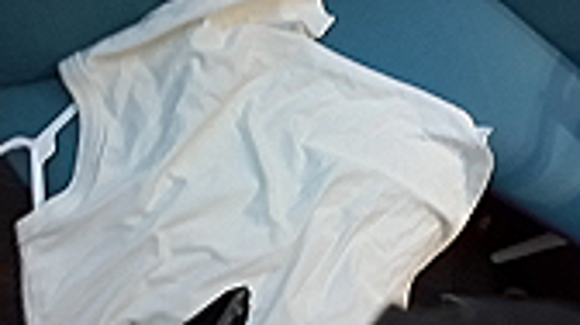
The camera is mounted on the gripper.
Operator: From the camera's point of view, which is nearer: the spot at pixel (312, 22) or the spot at pixel (498, 153)?
Robot: spot at pixel (312, 22)
Operator: The spot at pixel (491, 122): less than 250 mm from camera?
Robot: No
Operator: Distance of the spot at pixel (491, 122) relative to the spot at pixel (312, 22) (mm)? Digits only.
Robot: 411
